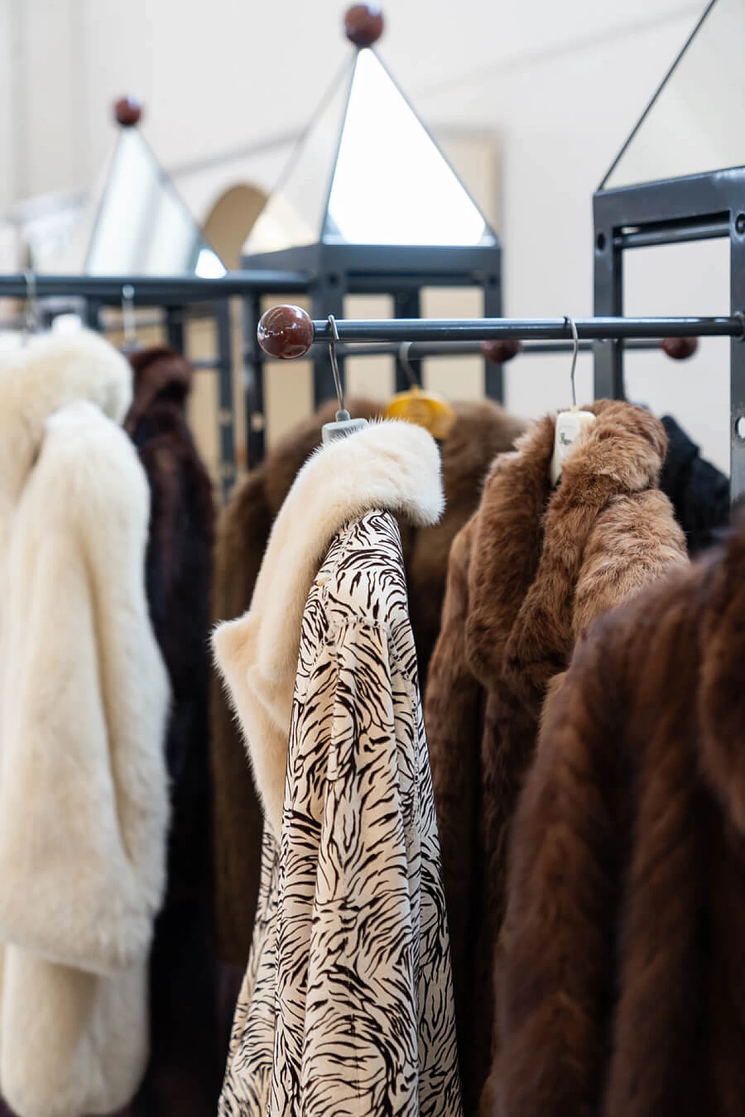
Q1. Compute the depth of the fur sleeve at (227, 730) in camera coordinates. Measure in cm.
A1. roughly 188 cm

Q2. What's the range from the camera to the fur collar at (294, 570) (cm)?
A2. roughly 136 cm

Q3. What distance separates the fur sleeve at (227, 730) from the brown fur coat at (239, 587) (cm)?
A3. roughly 17 cm

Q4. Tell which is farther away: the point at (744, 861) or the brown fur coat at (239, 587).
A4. the brown fur coat at (239, 587)

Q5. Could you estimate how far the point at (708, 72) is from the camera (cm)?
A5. roughly 151 cm

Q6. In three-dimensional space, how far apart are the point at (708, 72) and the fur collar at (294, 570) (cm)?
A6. roughly 58 cm

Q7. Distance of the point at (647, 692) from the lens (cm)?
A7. roughly 113 cm

